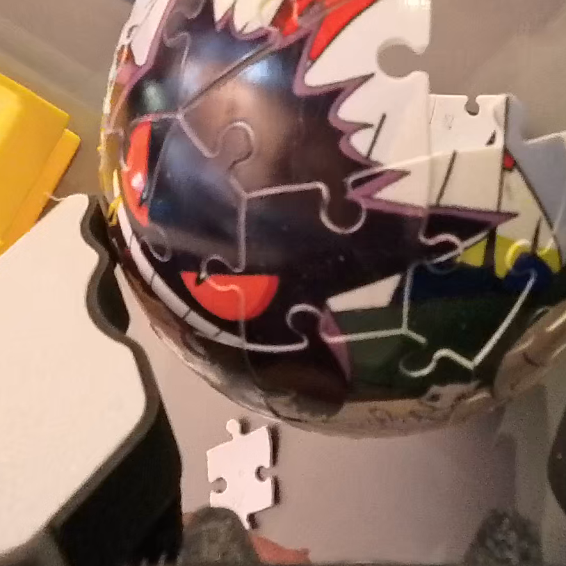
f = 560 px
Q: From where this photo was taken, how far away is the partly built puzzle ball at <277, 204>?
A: 83 millimetres
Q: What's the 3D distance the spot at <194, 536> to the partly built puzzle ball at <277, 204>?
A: 43 millimetres
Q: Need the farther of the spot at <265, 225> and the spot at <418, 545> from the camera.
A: The spot at <418, 545>
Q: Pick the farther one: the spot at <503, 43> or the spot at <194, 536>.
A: The spot at <503, 43>
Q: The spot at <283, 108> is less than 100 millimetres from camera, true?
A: Yep
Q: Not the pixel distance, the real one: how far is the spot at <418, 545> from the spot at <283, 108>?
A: 166 millimetres
